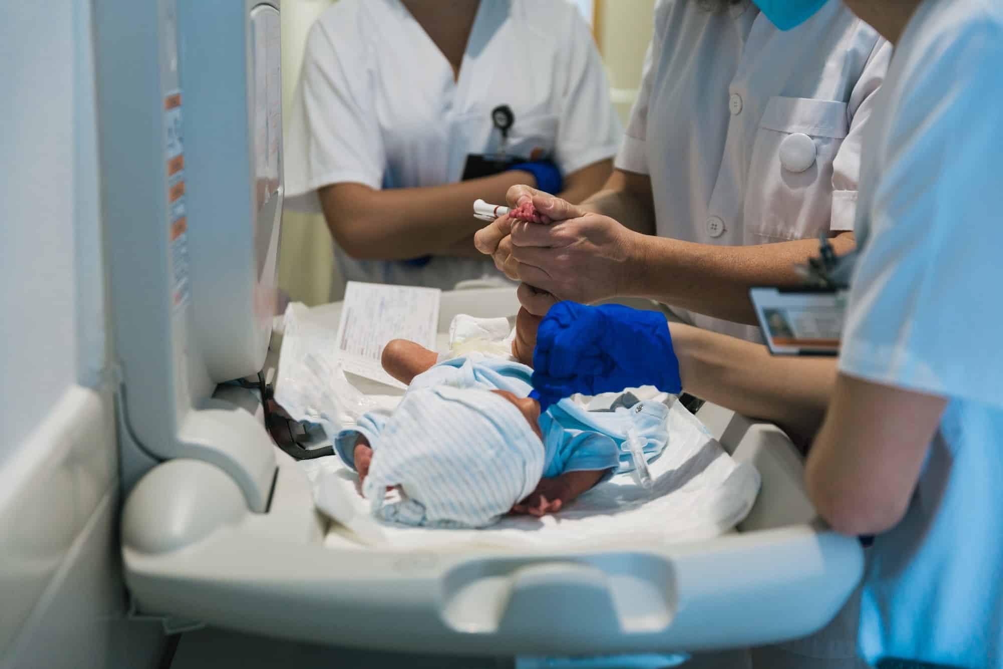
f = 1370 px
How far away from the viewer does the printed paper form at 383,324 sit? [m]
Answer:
1.409m
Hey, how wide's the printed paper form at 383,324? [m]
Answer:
0.121m
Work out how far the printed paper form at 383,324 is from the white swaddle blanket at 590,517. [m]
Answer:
0.421m
